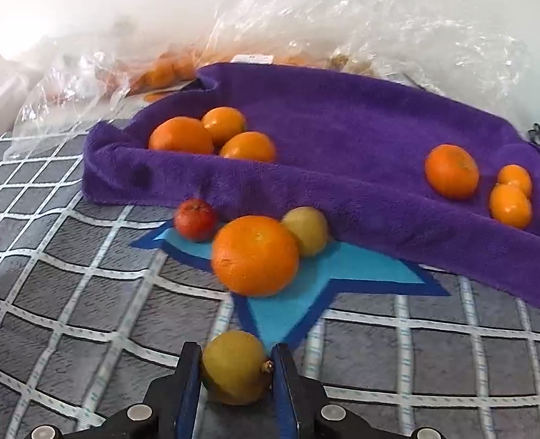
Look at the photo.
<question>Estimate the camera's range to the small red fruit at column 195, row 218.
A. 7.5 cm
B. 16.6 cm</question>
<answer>B</answer>
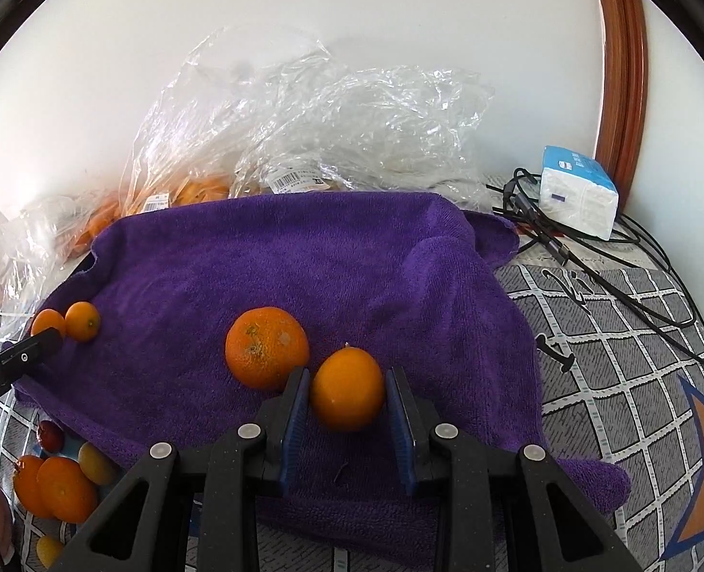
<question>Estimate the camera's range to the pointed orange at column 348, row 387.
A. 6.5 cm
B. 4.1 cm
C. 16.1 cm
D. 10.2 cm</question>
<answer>D</answer>
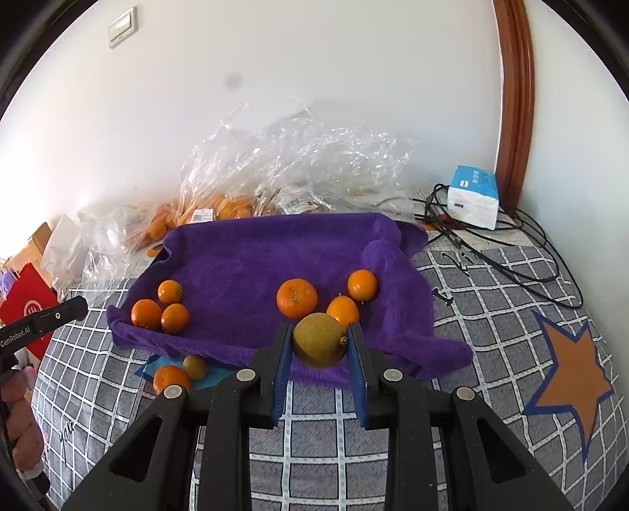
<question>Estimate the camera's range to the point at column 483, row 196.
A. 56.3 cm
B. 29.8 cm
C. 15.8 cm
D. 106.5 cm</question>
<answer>B</answer>
